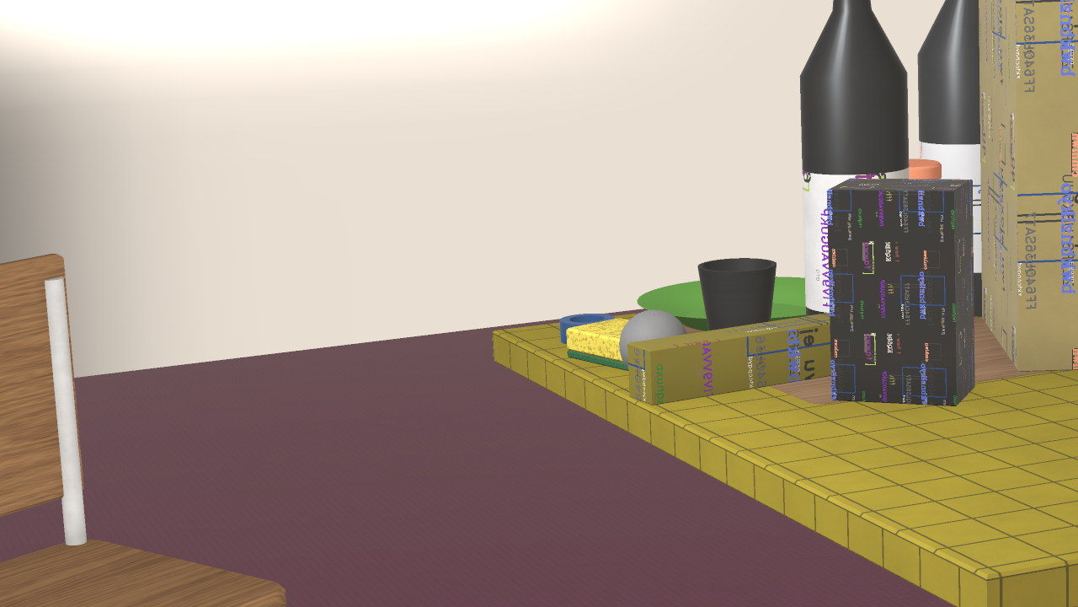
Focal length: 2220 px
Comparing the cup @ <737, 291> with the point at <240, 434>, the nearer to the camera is the cup @ <737, 291>.
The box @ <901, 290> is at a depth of 1.7m.
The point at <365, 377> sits 6.1m from the camera.
